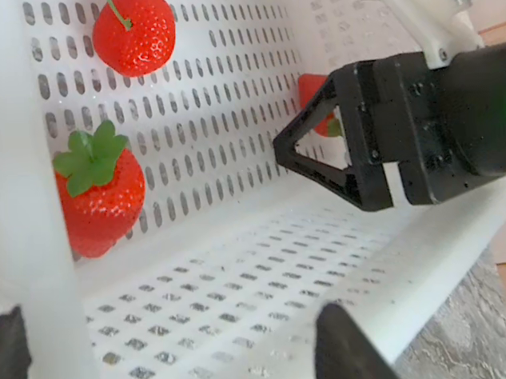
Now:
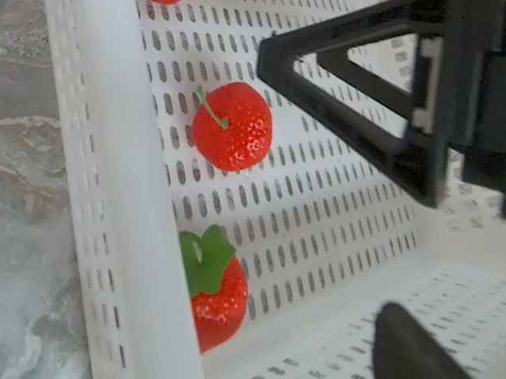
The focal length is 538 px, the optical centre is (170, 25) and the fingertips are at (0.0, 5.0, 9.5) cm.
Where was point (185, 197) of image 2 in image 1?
[84, 107]
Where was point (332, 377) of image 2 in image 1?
[235, 268]
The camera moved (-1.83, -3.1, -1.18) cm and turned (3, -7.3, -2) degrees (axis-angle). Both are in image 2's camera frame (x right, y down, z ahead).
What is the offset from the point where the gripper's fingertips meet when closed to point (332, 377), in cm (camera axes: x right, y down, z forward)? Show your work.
Same point in image 1: (235, 268)
Lens distortion: small, but non-square pixels can throw off triangulation
Depth by eye ~ 23.1 cm
Right of the camera ~ 7.0 cm
Down from the camera ~ 14.1 cm
From the fingertips = (right, down, depth) - fingertips = (7.0, 14.1, 23.1) - (0.0, 5.0, 9.5) = (7.0, 9.1, 13.6) cm
Between the fingers? no
